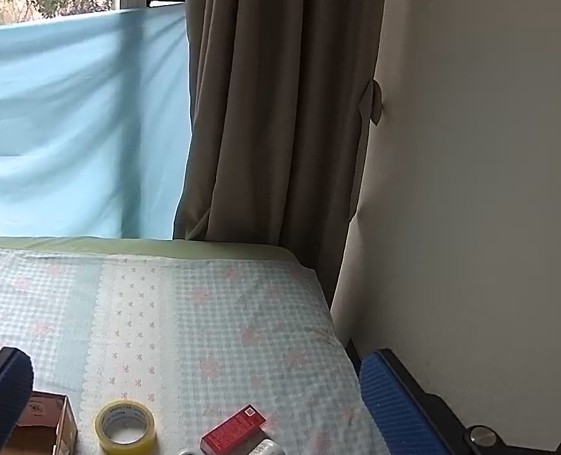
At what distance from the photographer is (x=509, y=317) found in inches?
21.33

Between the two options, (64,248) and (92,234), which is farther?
(92,234)

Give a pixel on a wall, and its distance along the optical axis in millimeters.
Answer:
(511,190), 558 millimeters

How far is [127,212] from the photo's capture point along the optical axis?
3.923ft

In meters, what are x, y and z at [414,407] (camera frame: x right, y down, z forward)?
(0.038, 0.046, 0.091)

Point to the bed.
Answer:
(194, 316)

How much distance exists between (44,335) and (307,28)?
919 millimetres

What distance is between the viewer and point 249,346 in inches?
29.48

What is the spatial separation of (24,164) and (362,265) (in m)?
1.048

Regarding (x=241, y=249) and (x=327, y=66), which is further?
(x=241, y=249)

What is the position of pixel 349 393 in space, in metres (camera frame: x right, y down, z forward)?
(0.143, 0.310, 0.685)

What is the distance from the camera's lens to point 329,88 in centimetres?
95.1

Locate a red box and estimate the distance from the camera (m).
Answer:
(233,430), 0.539 m

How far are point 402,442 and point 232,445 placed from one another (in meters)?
0.517

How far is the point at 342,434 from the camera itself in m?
0.597

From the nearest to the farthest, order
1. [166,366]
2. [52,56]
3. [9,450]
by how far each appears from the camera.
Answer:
1. [9,450]
2. [166,366]
3. [52,56]

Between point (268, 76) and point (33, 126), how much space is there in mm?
704

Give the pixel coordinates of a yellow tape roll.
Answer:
(125,427)

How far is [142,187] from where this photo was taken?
116.7 centimetres

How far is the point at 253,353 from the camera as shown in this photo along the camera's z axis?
73.3 cm

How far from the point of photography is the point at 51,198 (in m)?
1.069
